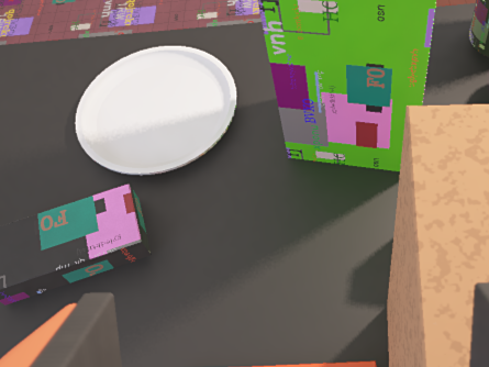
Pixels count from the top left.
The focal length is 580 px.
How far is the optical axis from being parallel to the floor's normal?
34°.
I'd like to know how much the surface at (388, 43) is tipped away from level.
90°.
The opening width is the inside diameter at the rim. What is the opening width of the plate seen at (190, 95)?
12 centimeters.
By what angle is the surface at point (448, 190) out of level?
0°.
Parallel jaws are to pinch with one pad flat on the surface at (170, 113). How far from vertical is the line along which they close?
0°.
